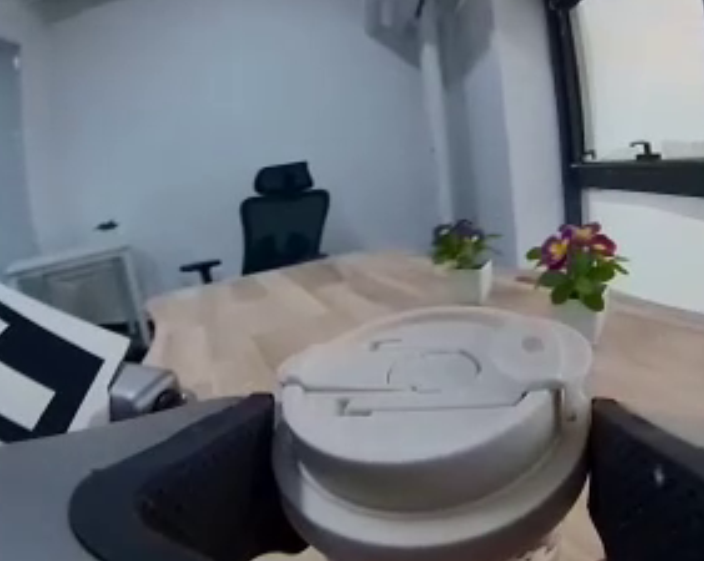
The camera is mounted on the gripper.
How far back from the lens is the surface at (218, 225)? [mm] I'd say 2669 millimeters.
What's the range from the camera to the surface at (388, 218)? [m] Roughly 2.623 meters from the viewpoint.
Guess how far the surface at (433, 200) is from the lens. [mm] Roughly 2583 millimeters from the viewpoint.
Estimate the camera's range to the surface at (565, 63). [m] Approximately 1.268 meters.
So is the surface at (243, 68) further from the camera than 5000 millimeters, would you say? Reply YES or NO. NO.
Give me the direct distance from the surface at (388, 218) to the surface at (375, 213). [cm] My estimate is 9.6 centimeters.
